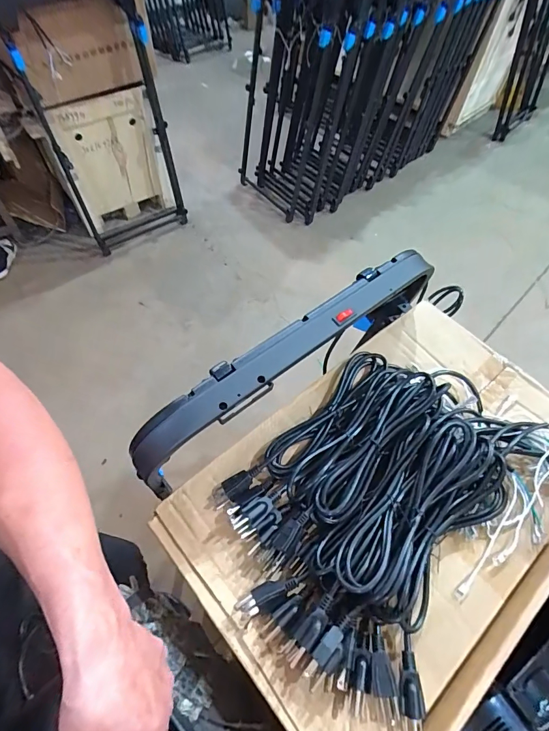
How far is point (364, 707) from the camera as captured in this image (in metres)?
0.376

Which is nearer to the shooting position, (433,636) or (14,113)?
(433,636)

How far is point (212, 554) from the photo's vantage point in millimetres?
451

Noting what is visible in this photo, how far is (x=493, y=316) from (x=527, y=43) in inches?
51.08

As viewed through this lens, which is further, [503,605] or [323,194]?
[323,194]

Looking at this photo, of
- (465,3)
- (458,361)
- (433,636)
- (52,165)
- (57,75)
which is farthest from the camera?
(52,165)

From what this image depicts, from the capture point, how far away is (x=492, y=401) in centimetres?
57.0

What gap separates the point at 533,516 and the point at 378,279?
34.6 centimetres

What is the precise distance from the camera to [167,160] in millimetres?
2135

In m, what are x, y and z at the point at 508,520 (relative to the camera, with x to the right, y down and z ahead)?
(0.285, 0.190, 0.471)

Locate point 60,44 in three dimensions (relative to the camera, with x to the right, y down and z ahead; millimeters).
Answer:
(-851, -1276, 1533)

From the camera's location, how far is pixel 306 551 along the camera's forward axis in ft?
1.493

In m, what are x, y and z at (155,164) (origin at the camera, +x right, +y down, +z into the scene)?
(-0.650, -1.098, 2.107)

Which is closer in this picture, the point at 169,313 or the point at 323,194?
the point at 169,313

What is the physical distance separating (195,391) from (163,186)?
6.950ft

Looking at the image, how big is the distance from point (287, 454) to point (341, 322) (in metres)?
0.193

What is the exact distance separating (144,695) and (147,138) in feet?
7.594

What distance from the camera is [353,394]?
1.808 feet

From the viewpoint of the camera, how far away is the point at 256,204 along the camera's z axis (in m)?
2.213

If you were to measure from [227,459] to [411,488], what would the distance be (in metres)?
0.233

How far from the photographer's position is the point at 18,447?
32.8cm

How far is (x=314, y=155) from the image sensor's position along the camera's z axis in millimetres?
2304

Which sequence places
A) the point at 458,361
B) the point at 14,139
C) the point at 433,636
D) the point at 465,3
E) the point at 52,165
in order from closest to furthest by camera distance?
the point at 433,636, the point at 458,361, the point at 465,3, the point at 14,139, the point at 52,165
